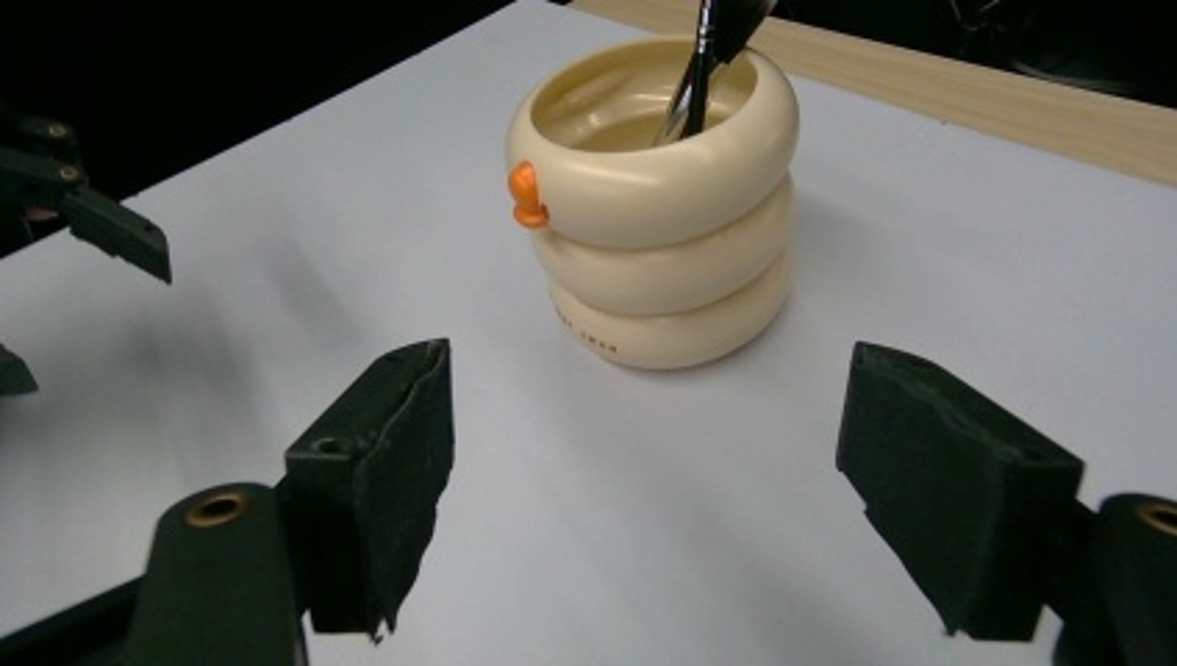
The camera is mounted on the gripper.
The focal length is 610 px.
The small orange knob at pixel (523, 195) — depth? 19.7 centimeters
Can you estimate how wide the holder at pixel (653, 209) actually is? 9.6 centimeters
What's the depth of the holder at pixel (653, 209) in this frame? 18.5 centimeters
The small orange knob at pixel (523, 195) is how far from the holder at pixel (653, 209)? 4.4 centimeters
